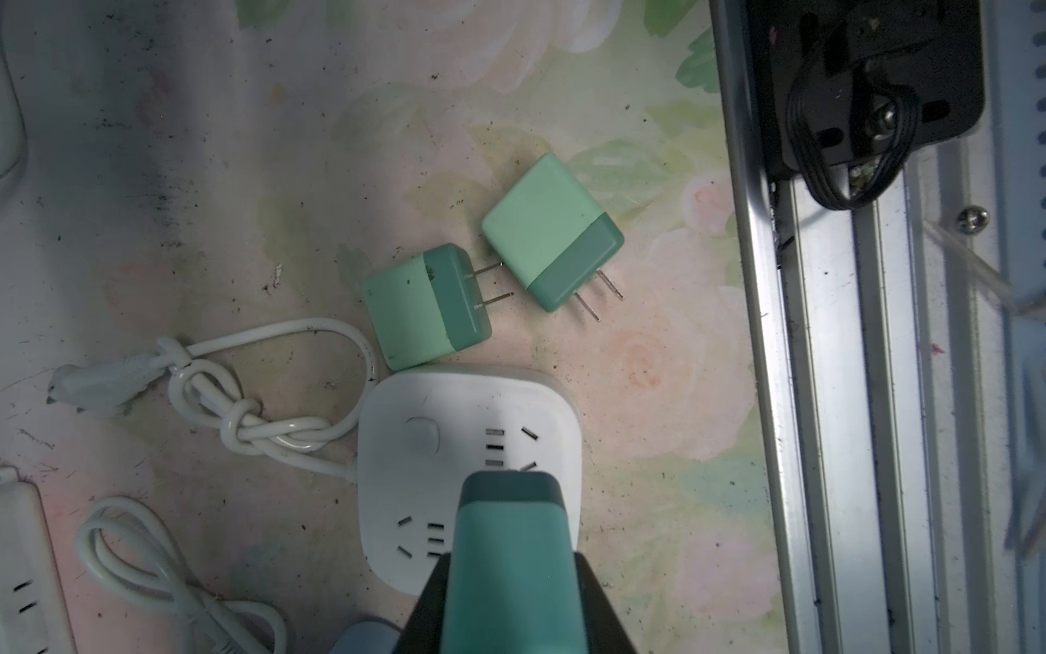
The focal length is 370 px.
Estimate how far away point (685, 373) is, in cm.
16.8
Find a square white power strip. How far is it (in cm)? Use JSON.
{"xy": [448, 421], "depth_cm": 15.3}
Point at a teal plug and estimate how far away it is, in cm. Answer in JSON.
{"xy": [426, 307], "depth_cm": 15.3}
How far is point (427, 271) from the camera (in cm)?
15.1
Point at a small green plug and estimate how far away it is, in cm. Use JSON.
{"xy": [553, 235], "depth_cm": 14.4}
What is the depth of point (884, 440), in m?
0.16
